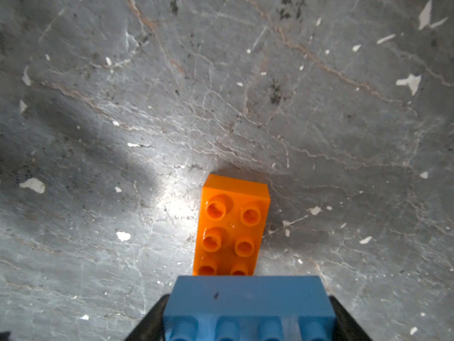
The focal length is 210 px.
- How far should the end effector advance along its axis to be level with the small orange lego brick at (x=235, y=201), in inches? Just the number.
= 0.9
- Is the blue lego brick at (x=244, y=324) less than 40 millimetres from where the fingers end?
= Yes.
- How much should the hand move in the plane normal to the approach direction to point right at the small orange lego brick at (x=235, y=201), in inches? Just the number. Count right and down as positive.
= [-0.3, -1.5]
